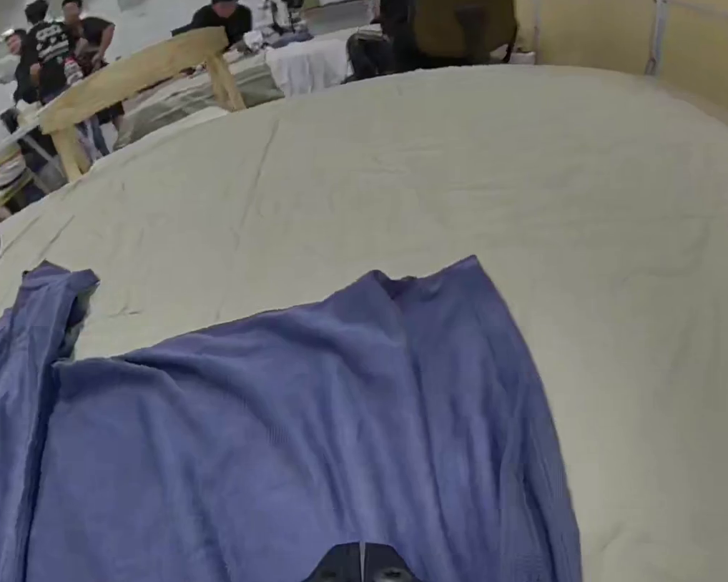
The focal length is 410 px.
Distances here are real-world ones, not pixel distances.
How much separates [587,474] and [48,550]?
318 mm

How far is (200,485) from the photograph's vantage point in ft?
0.614

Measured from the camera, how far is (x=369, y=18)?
510.0cm

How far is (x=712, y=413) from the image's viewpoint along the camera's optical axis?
0.563 feet

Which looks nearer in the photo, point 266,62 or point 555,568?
point 555,568

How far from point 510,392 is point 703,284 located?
0.208 metres

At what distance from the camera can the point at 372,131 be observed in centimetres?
56.9

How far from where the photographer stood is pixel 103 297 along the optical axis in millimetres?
377

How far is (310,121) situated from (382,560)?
699 millimetres

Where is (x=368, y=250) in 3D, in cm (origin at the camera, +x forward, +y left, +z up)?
(33.7, -0.4, 3.4)

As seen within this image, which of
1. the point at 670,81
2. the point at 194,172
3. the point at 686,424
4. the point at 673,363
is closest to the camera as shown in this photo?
the point at 686,424

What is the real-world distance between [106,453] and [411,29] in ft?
4.770

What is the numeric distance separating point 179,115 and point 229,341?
5.954 feet

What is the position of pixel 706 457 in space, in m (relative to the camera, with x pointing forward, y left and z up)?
(0.154, -0.187, -0.079)

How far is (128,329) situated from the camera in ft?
1.061

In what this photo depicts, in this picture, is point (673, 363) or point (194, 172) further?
point (194, 172)

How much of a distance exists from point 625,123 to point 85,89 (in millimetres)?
1085

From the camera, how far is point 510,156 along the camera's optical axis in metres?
0.441

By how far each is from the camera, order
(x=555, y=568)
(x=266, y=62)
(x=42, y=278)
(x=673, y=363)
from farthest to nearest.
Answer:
(x=266, y=62) > (x=42, y=278) > (x=673, y=363) > (x=555, y=568)

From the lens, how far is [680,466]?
15.5 cm

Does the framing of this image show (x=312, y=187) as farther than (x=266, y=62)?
No

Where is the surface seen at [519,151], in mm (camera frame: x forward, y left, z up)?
(451, -181, 172)

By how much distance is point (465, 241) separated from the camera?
325 millimetres
